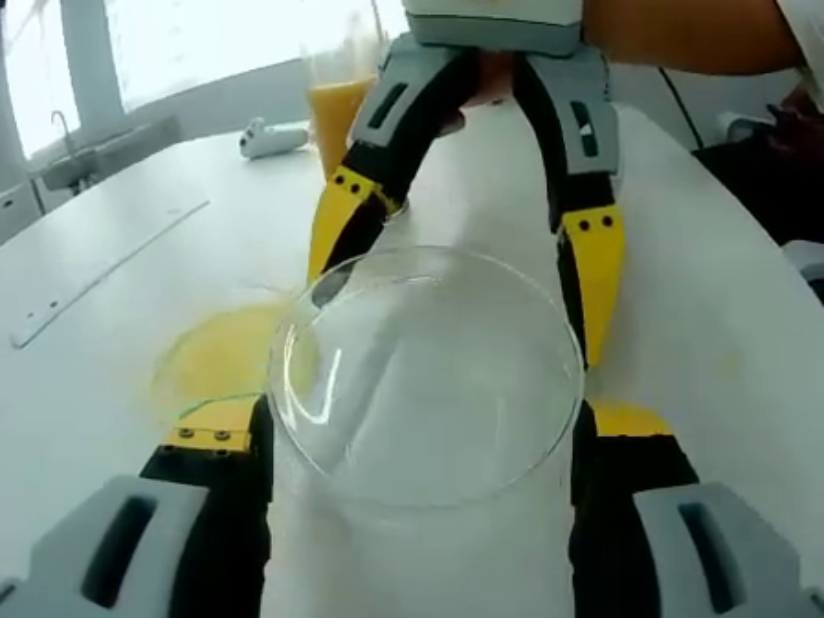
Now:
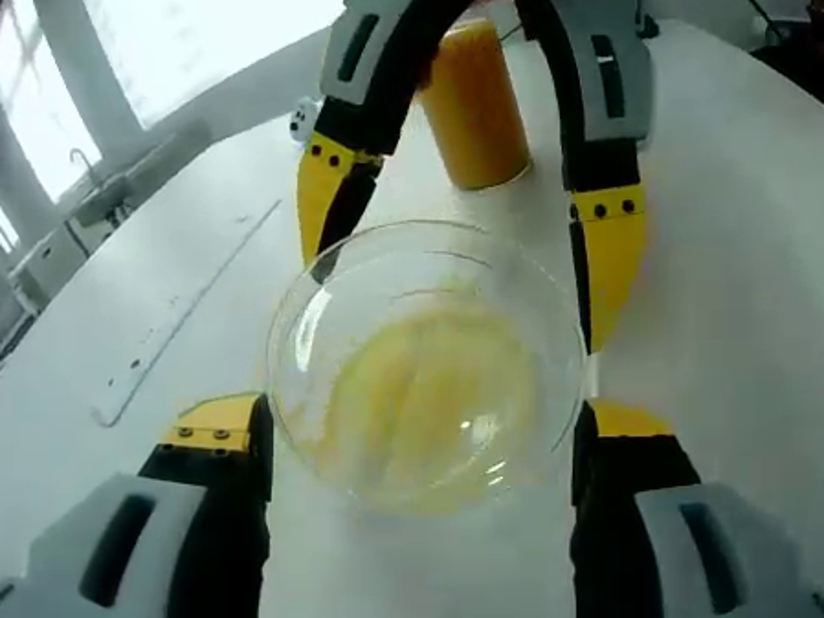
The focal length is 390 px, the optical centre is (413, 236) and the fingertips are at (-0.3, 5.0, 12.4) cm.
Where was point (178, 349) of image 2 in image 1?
[94, 297]
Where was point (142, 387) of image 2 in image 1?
[55, 321]
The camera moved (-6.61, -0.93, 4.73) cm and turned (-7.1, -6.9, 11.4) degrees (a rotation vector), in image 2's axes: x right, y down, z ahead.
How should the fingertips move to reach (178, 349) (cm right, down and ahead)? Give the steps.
In image 1: (94, 297)
Lens distortion: too large to triangulate
Estimated depth ≈ 24.9 cm
Right of the camera ≈ -17.8 cm
Down from the camera ≈ 8.6 cm
From the fingertips = (right, down, depth) − fingertips = (-17.8, 8.6, 24.9) − (-0.3, 5.0, 12.4) = (-17.5, 3.6, 12.5) cm
Would the fingertips close on that exact spot? no
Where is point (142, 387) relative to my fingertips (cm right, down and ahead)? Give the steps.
In image 1: (55, 321)
Lens distortion: too large to triangulate
Estimated depth ≈ 22.7 cm
Right of the camera ≈ -20.6 cm
Down from the camera ≈ 11.5 cm
From the fingertips = (right, down, depth) − fingertips = (-20.6, 11.5, 22.7) − (-0.3, 5.0, 12.4) = (-20.3, 6.5, 10.3) cm
Would the fingertips close on that exact spot? no
